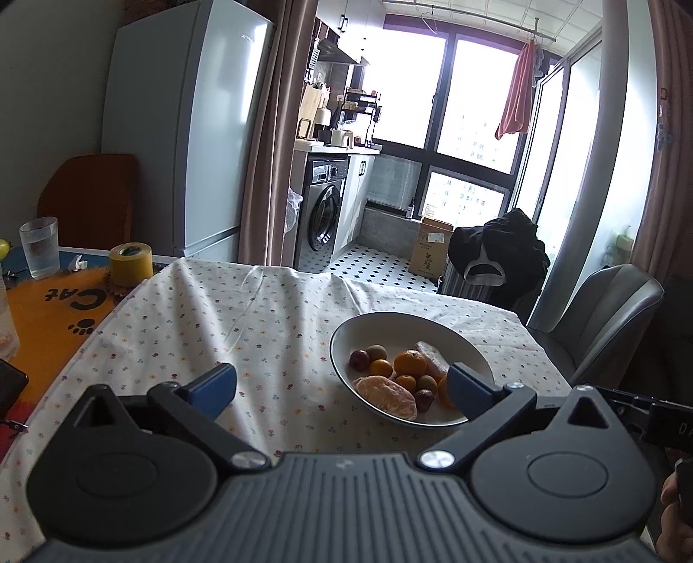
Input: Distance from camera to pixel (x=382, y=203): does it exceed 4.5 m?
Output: No.
